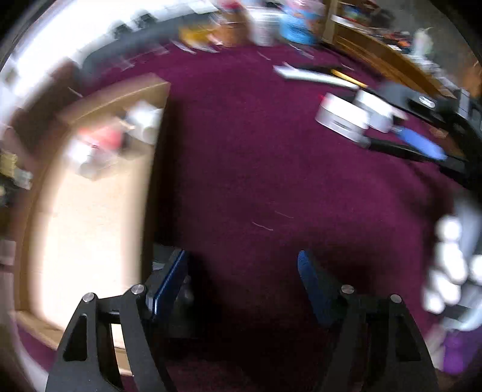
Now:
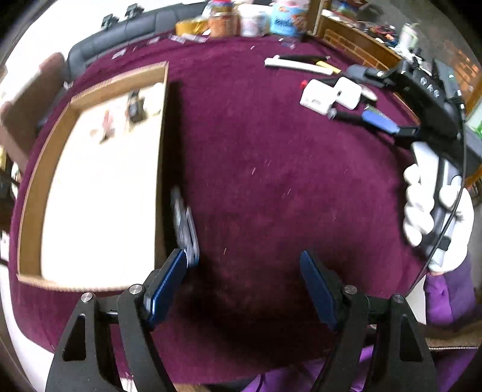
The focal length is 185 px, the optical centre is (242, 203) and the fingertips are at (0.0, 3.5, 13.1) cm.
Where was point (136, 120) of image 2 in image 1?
[131, 142]
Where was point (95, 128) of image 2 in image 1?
[87, 150]
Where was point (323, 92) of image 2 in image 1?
[350, 113]
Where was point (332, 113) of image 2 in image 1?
[365, 142]
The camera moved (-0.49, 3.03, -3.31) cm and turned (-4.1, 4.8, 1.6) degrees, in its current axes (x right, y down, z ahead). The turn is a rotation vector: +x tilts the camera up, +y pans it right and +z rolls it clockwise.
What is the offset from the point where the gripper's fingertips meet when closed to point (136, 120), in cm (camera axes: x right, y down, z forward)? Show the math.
Same point in image 1: (131, 142)
Lens distortion: too large to triangulate
Depth by eye ≈ 18.8 cm
Right of the camera ≈ -13.2 cm
Down from the camera ≈ -10.5 cm
Offset = (right, down, depth) − fingertips = (-13.2, -10.5, 18.8) − (0.0, 3.5, 13.1) = (-13.2, -14.0, 5.7) cm
Between the fingers? no
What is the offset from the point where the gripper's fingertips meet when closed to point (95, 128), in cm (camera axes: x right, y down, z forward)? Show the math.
Same point in image 1: (87, 150)
Lens distortion: large, but it mostly cancels out here
Corrected for the turn = (87, 150) rotated by (4.1, -4.8, -1.6) degrees = (52, 135)
Disparity in x = 52 − 95 = -43 px
Pixels from centre = 52 − 242 = -190 px
Depth = (focal length × move right − pixels from centre × move ahead) / disparity = (185 × (-0.49) − (-190) × (-3.31)) / (-43) = (-90.65 − 628.9) / (-43) = -719.55 / (-43) = 16.7 cm
Right of the camera ≈ -18.8 cm
Down from the camera ≈ -9.7 cm
Offset = (right, down, depth) − fingertips = (-18.8, -9.7, 16.7) − (0.0, 3.5, 13.1) = (-18.8, -13.2, 3.6) cm
Between the fingers? no
